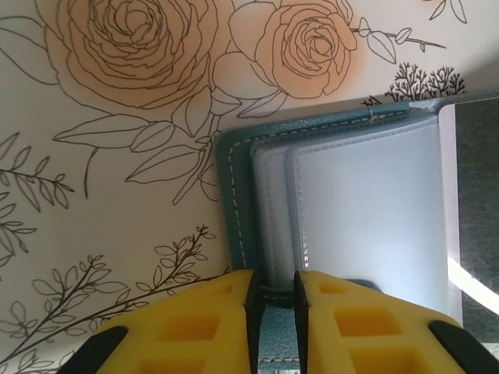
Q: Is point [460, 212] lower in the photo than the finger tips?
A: No.
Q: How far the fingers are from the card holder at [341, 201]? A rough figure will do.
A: Roughly 3 centimeters.
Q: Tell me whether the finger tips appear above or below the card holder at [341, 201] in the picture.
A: Below.
